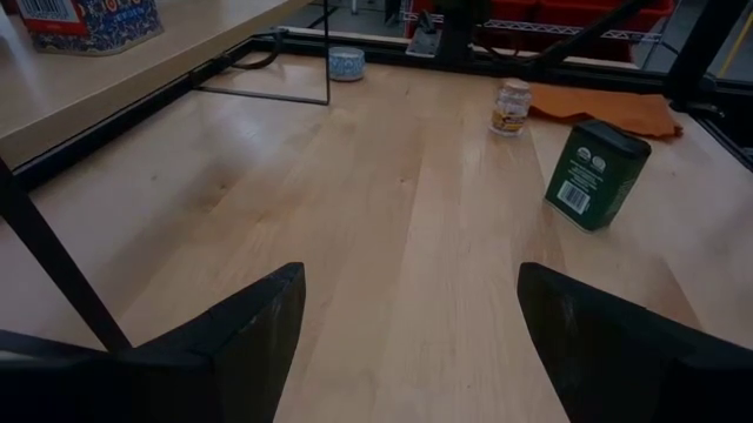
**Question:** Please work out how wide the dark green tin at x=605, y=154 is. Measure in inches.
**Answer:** 2.5 in

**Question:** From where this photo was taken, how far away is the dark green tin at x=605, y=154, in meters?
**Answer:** 0.310 m

